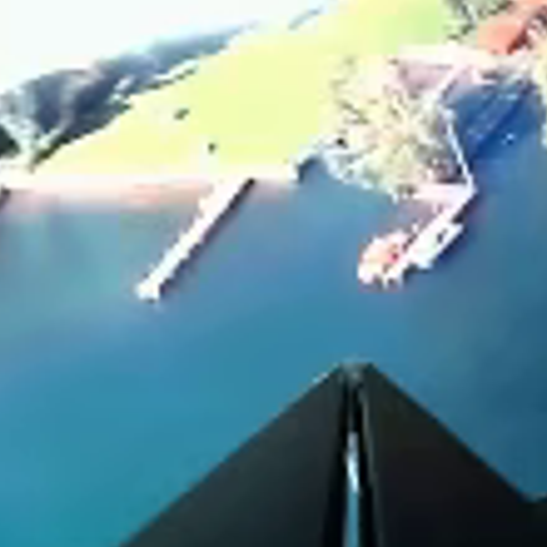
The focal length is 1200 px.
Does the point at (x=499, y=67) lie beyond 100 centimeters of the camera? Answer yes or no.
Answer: No.
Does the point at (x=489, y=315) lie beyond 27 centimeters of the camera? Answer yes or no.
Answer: Yes.
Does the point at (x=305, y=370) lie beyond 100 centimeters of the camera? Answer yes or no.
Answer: No.
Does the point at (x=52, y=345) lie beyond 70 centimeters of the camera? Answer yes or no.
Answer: No.
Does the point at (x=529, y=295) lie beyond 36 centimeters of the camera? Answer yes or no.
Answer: Yes.
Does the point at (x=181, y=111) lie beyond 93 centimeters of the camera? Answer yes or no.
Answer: No.
